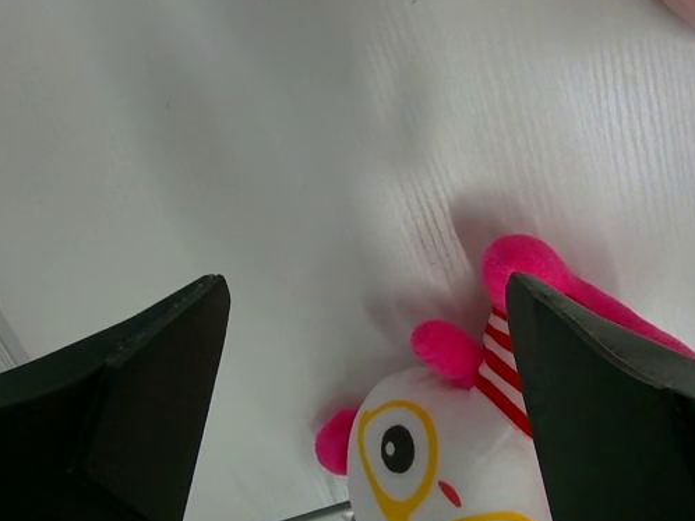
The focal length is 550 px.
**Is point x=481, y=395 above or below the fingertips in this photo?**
below

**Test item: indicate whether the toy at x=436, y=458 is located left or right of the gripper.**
right

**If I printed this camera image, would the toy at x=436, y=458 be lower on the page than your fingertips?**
yes

